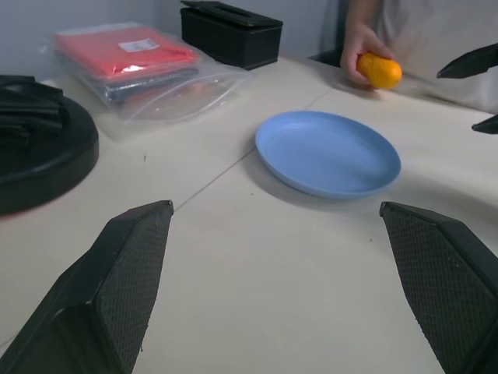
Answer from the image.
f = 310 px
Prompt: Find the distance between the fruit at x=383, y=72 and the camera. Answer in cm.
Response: Maybe 56.5 centimeters.

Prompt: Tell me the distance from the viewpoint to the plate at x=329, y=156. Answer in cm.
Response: Close to 41.3 centimeters.

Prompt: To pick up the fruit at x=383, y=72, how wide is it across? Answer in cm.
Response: 5.2 centimeters wide.

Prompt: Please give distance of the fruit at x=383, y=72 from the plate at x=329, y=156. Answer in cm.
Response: Close to 27.0 centimeters.

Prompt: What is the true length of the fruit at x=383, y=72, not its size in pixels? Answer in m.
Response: Approximately 0.088 meters.

